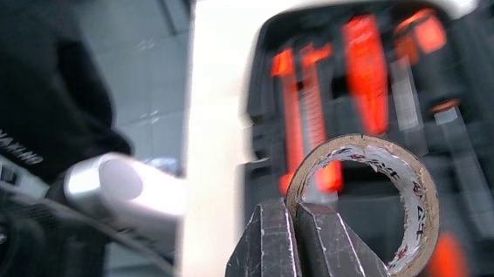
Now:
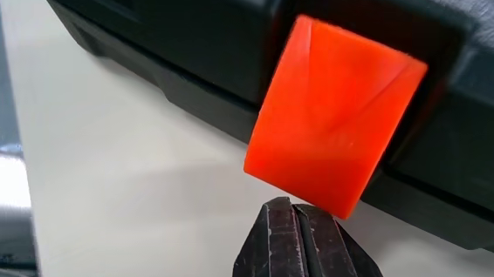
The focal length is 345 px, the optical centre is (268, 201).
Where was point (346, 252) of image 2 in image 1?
on the gripper
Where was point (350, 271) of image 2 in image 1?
on the gripper
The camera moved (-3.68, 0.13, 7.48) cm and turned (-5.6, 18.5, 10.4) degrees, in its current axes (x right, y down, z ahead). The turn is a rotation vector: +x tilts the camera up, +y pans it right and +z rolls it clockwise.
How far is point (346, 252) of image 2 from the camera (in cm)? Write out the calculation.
Match in image 1: it moves with the camera, so can't triangulate
Estimated depth: about 6.9 cm
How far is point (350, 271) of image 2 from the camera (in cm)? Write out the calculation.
Match in image 1: it moves with the camera, so can't triangulate
Estimated depth: about 6.5 cm
